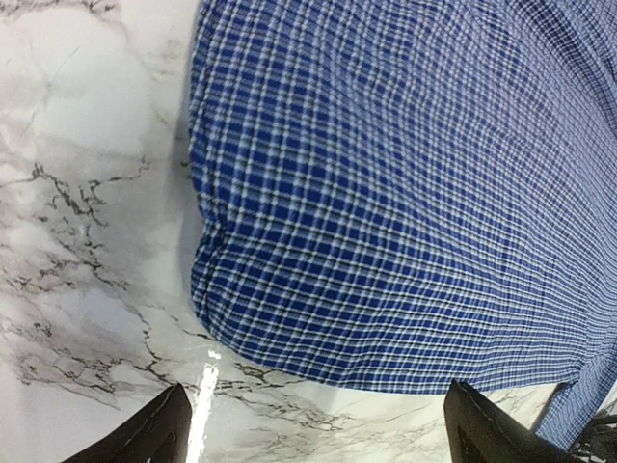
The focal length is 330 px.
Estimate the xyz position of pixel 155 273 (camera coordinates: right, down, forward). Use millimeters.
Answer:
(-57, 13, 107)

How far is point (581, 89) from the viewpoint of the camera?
0.193 meters

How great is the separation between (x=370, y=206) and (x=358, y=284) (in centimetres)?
2.6

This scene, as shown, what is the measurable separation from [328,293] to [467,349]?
0.092 meters

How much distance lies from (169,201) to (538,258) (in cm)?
21.2

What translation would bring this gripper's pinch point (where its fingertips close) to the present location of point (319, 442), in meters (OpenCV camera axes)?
(0.002, 0.051, 0.051)

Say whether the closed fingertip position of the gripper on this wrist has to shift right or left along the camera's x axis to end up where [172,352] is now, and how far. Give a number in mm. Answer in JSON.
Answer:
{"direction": "left", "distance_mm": 56}

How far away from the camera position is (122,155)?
97 millimetres

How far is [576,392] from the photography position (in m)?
0.272

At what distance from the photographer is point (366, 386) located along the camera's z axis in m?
0.128

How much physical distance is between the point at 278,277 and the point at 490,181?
12.2cm

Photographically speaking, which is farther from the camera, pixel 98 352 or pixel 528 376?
pixel 528 376

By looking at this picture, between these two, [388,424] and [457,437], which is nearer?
[457,437]

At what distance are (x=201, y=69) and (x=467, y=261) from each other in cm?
13.2

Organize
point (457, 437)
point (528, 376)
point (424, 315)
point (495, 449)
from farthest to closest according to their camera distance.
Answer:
point (528, 376) → point (424, 315) → point (457, 437) → point (495, 449)

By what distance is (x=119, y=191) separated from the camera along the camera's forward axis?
0.098m

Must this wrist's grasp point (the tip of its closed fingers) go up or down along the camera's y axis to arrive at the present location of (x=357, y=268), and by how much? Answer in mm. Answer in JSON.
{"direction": "up", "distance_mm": 43}

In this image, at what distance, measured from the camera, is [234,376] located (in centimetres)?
12.3

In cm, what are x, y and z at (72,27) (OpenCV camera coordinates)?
(-9.0, -7.8, 8.0)

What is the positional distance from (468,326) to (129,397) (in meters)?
0.157

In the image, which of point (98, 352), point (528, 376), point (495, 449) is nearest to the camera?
point (495, 449)

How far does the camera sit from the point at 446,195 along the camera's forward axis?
0.135 metres

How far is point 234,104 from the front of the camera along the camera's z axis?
91 millimetres

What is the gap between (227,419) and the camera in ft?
0.408

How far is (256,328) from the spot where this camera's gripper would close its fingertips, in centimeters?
3.3

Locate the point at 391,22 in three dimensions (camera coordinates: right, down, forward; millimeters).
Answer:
(35, -96, 121)
